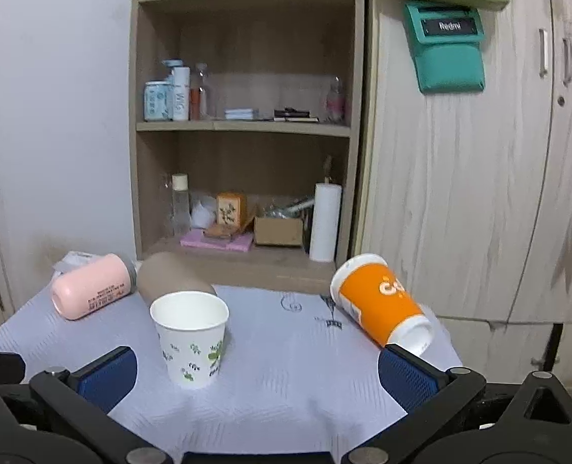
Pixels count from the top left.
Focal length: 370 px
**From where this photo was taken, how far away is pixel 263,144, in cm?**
approximately 102.0cm

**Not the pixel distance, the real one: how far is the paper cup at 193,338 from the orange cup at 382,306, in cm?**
approximately 22.1cm

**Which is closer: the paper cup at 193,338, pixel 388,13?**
the paper cup at 193,338

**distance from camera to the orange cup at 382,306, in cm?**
approximately 41.9cm

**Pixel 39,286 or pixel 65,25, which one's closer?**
pixel 65,25

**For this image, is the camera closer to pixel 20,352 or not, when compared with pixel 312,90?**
yes

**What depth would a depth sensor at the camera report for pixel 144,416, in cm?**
approximately 29.2cm

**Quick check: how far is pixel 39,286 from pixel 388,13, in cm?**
approximately 157.0cm

